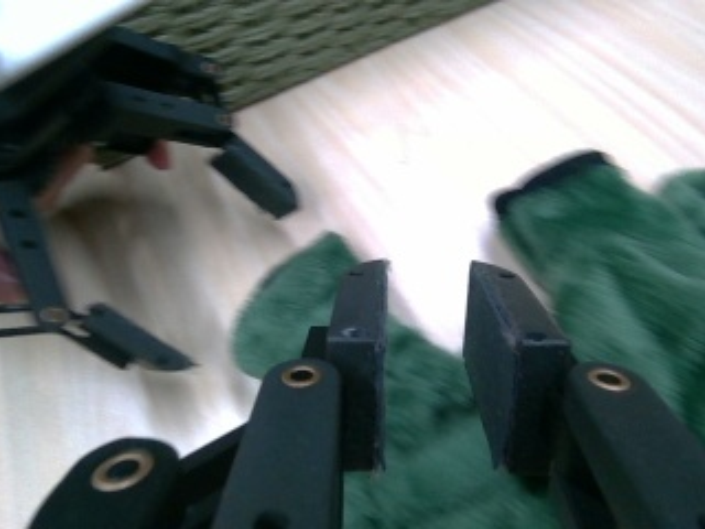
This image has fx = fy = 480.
From the camera, how far is the surface at 538,419?
Answer:
75 mm.
I wonder if the surface at 245,287 is further away from the camera than the surface at 208,422. True or false?
Answer:
True.
distance from camera to the surface at 386,190?
Answer:
240 mm.
Does the surface at 635,137 sit beyond the 170 mm mark from the camera? True or false?
Answer:
True.
